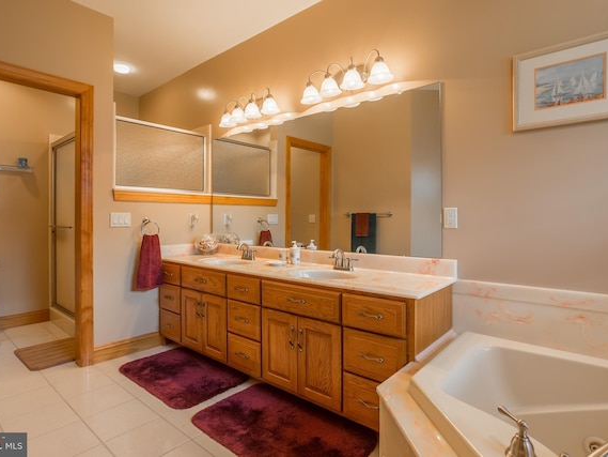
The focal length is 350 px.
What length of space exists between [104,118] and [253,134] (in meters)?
1.14

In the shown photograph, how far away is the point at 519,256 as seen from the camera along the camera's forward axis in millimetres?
1710

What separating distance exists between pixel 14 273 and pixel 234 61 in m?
2.98

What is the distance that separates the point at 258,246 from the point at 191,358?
1011 mm

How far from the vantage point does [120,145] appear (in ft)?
8.96

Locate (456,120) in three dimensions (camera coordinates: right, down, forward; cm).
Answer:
(82, -58, 189)

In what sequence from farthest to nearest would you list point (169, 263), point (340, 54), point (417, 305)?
point (169, 263) > point (340, 54) > point (417, 305)

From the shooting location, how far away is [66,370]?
242 cm

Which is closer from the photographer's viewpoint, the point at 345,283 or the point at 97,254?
the point at 345,283

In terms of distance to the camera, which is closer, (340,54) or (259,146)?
(340,54)

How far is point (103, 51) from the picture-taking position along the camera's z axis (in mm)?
2563

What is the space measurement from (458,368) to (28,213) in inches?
158

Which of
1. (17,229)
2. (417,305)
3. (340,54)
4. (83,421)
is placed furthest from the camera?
(17,229)

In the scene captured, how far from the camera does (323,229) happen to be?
8.20 ft

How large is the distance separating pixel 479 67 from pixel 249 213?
6.51ft

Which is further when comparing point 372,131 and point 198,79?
point 198,79

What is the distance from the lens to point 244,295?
219 cm

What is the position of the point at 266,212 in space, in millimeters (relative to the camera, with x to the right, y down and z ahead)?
(-317, -135, 2914)

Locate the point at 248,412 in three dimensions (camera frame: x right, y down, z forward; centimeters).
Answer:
(-31, 102, 192)

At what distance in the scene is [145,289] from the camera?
110 inches

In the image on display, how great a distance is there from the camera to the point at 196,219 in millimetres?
3162

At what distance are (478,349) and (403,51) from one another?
5.49ft

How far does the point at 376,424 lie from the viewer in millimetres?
1608
